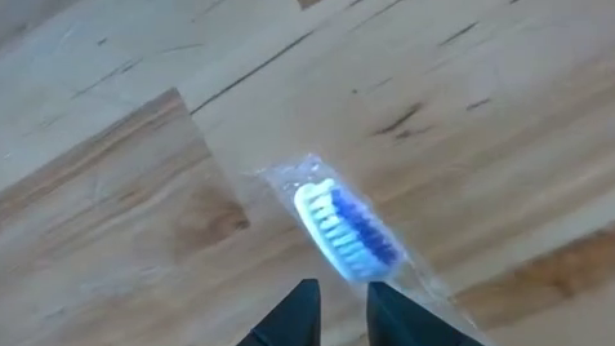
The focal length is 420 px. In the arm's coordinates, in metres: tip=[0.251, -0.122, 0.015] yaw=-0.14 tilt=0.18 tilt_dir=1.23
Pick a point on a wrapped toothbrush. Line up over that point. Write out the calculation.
Wrapped toothbrush: at (346, 235)
Going straight down, the gripper lands at: (332, 283)
Offset right in the picture ≈ 0.003 m
Offset up in the picture ≈ 0.017 m
Picture right, in the arm's axes = (cos(yaw), sin(yaw)) = (cos(-0.14), sin(-0.14)) = (0.990, -0.140)
Picture up, in the arm's axes = (-sin(yaw), cos(yaw)) = (0.140, 0.990)
Move = offset right × picture right + offset up × picture up = 0.003 × (0.990, -0.140) + 0.017 × (0.140, 0.990) = (0.005, 0.016) m
Goal = tip + move = (0.251, -0.122) + (0.005, 0.016) = (0.256, -0.106) m
Distance to move = √(0.005² + 0.016²) = 0.017 m
Lined up already (within 0.02 m)? 0.017 < 0.02, so yes
